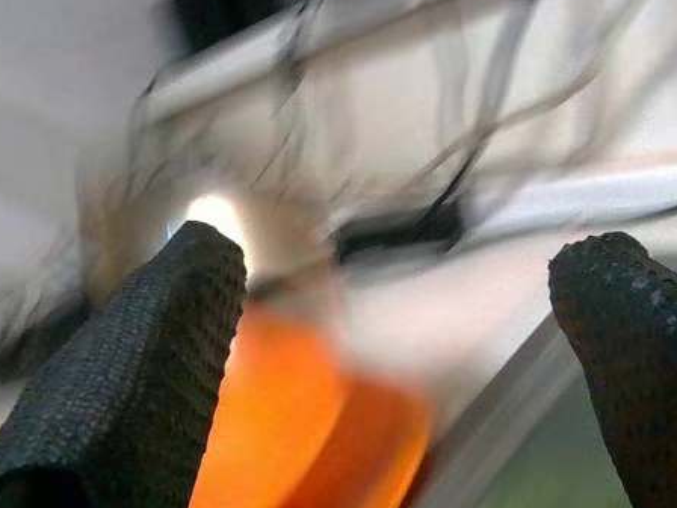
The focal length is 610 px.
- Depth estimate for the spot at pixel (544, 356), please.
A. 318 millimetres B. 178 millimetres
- A
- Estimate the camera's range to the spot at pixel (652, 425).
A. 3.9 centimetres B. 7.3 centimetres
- B
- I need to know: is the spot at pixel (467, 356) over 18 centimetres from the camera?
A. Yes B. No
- A
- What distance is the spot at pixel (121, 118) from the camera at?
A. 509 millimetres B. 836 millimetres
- B
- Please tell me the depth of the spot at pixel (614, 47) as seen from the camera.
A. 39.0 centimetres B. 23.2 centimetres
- A
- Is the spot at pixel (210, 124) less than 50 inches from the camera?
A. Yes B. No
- A
